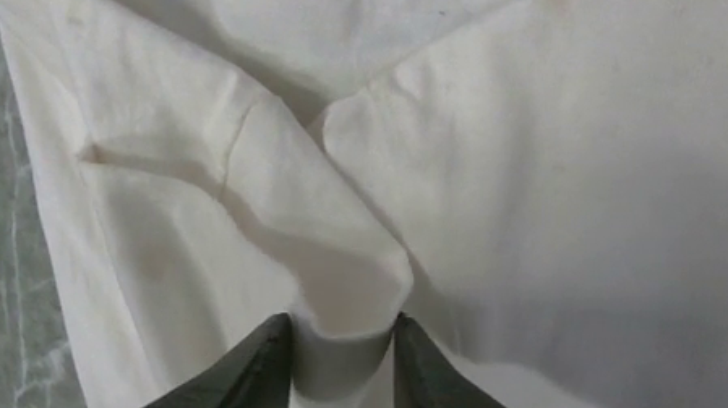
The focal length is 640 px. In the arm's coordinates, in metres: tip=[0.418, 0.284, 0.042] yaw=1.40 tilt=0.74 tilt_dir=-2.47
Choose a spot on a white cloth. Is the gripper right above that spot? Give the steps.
White cloth: at (542, 109)
Spot straight below the gripper: (340, 329)
Offset right in the image ≈ 0.035 m
Offset up in the image ≈ 0.052 m
Image right, in the arm's axes = (cos(yaw), sin(yaw)) = (cos(1.40), sin(1.40)) = (0.170, 0.985)
Image up, in the arm's axes = (-sin(yaw), cos(yaw)) = (-0.985, 0.170)
Move = offset right × image right + offset up × image up = 0.035 × (0.170, 0.985) + 0.052 × (-0.985, 0.170) = (-0.045, 0.043) m
Target = tip + move = (0.418, 0.284) + (-0.045, 0.043) = (0.373, 0.327) m
Length of the move = √((-0.045)² + 0.043²) = 0.062 m
Lined up (within 0.02 m)? 0.062 ≥ 0.02, so no
